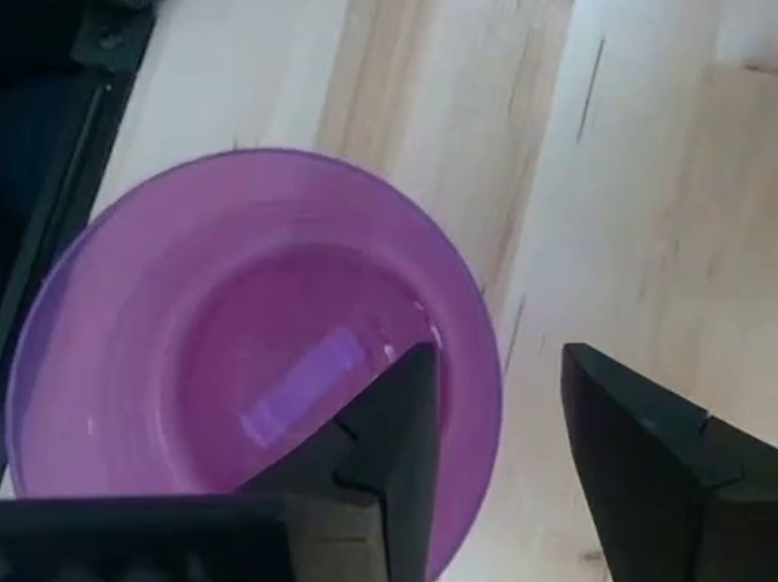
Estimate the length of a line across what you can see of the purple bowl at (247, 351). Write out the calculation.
Actual size ≈ 12.3 cm
Edges: (38, 298), (502, 395)
Size in pixels = √((502 - 38)² + (395 - 298)²) = 474 px
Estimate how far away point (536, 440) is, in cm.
16.9
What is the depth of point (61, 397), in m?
0.152
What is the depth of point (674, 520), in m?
0.067
